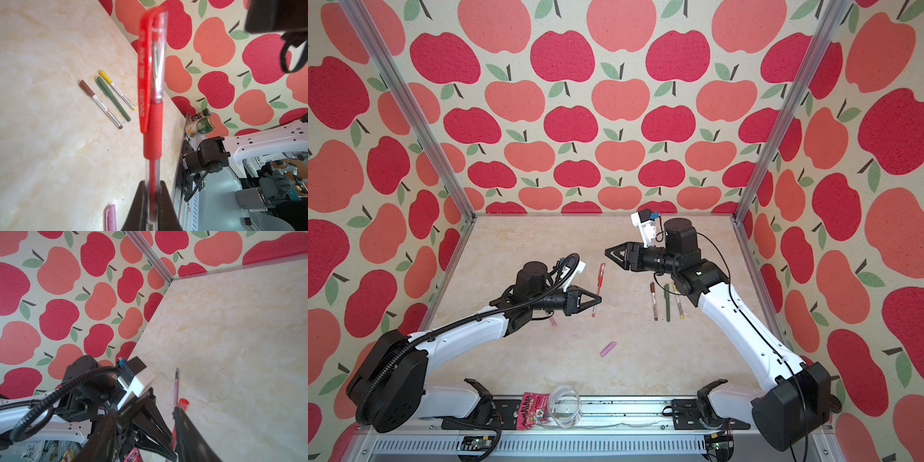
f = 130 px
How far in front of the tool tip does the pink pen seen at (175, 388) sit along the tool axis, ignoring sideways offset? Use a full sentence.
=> The remaining forward travel before the fingers are even with the pink pen seen at (175, 388) is 26.2 centimetres.
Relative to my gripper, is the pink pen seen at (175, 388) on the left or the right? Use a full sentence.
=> To grasp the pink pen seen at (175, 388), the jaws have to slide right.
